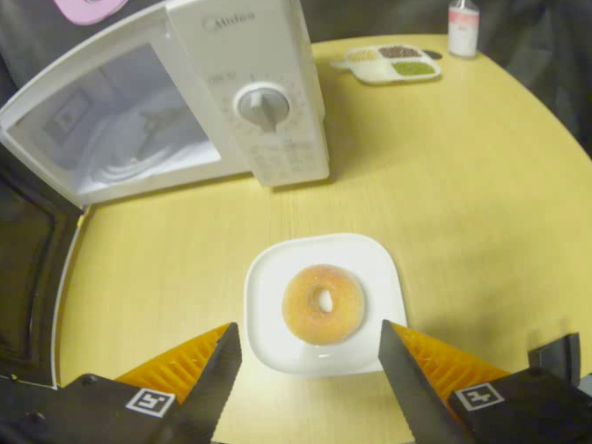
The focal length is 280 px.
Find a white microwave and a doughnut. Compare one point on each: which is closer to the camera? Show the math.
White microwave: pixel (140, 93), depth ≈ 38.8 cm
Doughnut: pixel (324, 297), depth ≈ 23.6 cm
Comparison: 23.6 < 38.8
Closer: doughnut
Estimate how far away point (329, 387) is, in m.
0.203
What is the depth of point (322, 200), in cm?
30.8
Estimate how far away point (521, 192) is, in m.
0.254
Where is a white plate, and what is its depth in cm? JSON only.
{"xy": [351, 251], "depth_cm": 26.3}
